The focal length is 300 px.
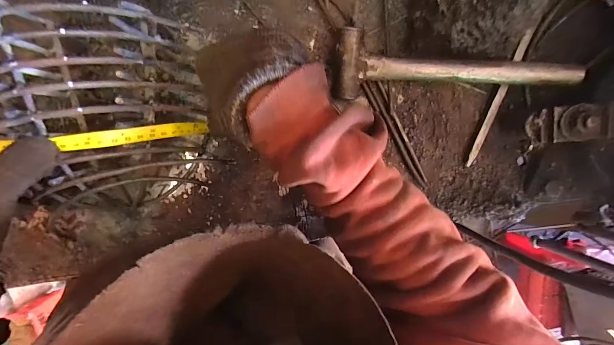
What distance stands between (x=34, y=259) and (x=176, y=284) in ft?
0.99

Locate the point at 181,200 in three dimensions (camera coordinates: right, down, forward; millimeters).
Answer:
(-151, 34, 358)

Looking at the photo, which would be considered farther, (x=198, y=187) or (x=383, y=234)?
(x=198, y=187)

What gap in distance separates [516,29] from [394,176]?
0.549ft

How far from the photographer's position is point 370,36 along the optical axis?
0.33 meters

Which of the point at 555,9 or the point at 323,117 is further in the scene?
the point at 555,9

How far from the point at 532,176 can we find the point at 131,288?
0.40 m

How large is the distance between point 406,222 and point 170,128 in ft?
0.76

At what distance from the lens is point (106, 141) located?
25.5cm

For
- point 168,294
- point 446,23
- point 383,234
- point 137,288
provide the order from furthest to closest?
1. point 446,23
2. point 383,234
3. point 168,294
4. point 137,288

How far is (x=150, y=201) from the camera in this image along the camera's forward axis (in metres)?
0.36

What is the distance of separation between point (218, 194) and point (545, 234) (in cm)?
152.2

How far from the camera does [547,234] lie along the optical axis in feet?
4.22

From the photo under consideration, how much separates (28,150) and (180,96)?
0.15 meters

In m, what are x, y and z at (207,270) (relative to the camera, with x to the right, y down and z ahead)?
(-0.070, 0.068, 0.207)

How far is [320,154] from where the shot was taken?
0.708ft

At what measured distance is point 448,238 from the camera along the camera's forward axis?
231 millimetres

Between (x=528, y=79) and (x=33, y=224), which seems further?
(x=33, y=224)

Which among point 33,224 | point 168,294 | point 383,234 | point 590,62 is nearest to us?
point 168,294

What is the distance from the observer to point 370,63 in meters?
0.31

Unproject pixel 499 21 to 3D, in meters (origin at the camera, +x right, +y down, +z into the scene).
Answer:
(0.159, -0.125, 0.245)

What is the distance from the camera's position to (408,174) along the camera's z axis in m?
0.35

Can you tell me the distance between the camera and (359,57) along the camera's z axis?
309 mm
